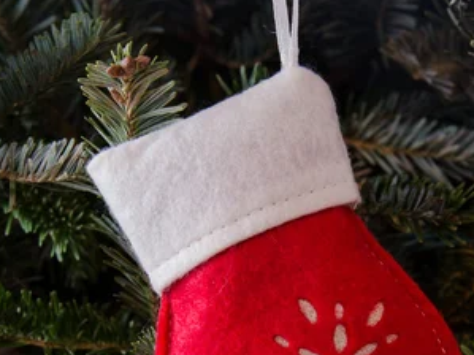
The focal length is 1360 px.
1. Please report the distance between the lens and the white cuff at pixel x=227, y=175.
About 35.0 centimetres.
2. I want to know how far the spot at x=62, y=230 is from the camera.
About 37.8 centimetres.
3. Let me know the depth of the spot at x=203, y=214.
About 35.0 centimetres.
